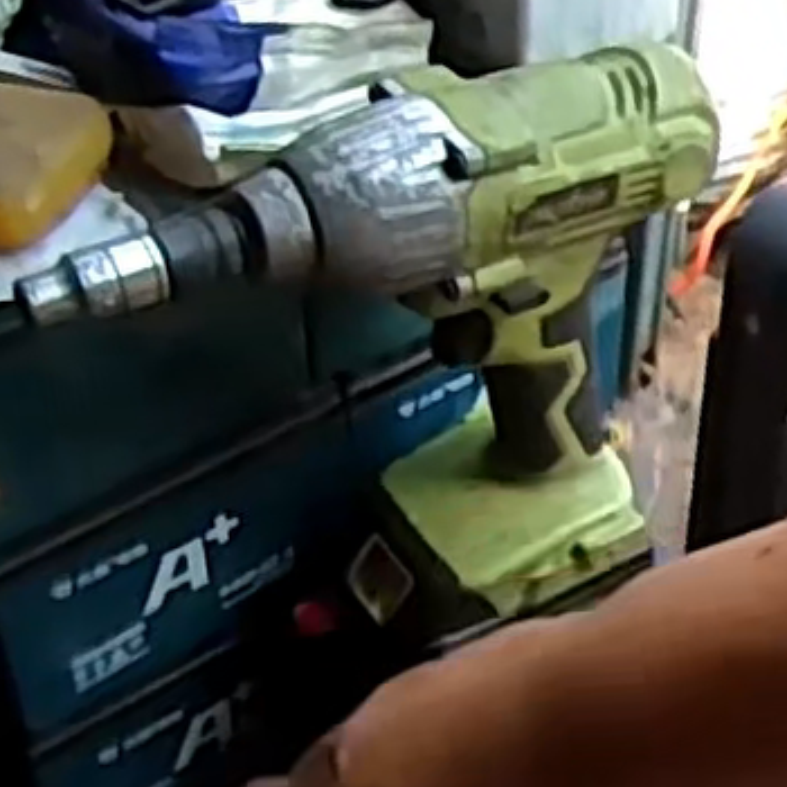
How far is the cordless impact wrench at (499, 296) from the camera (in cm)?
48.6
